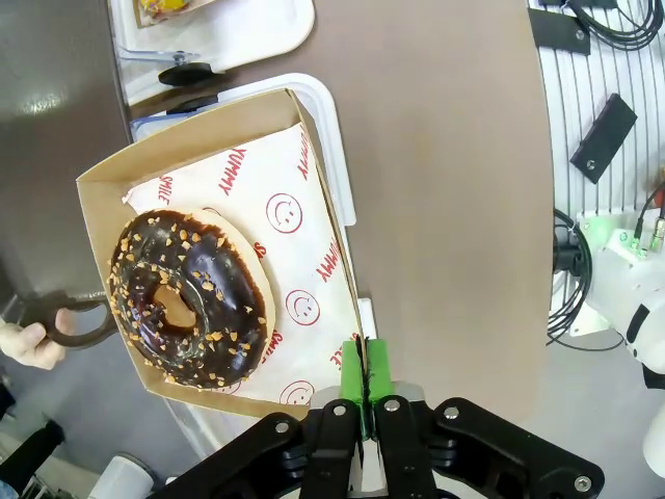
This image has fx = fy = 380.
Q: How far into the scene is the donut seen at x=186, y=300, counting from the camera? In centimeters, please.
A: 15.0 centimeters
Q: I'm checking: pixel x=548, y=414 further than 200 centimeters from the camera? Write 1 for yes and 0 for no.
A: 0
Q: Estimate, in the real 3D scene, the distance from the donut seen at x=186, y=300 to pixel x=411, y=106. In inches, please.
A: 13.3 inches
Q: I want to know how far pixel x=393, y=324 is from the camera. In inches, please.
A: 19.7 inches
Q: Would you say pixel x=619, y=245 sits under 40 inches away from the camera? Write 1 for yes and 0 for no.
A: 1
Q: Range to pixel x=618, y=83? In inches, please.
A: 17.5 inches
